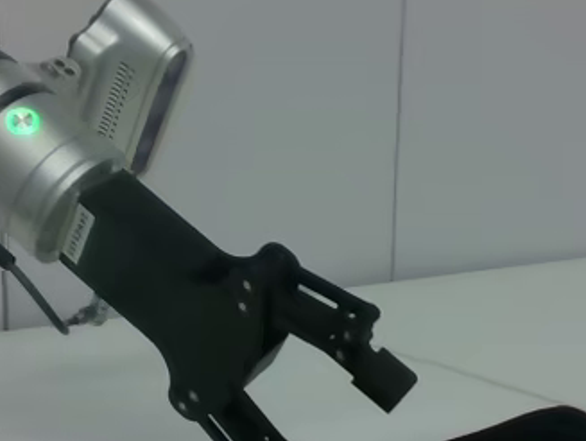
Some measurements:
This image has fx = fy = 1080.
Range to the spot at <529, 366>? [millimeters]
729
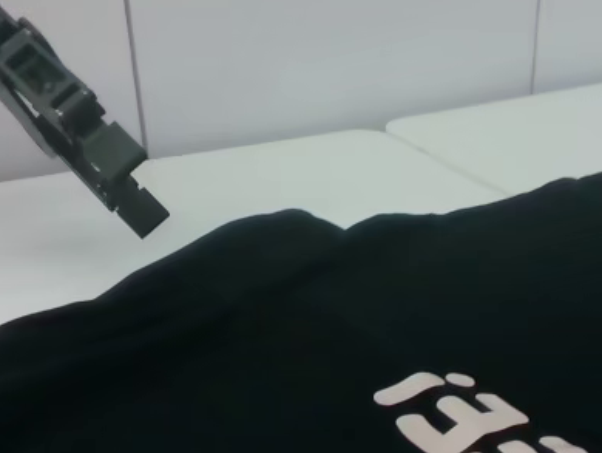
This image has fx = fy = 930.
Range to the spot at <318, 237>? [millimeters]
582
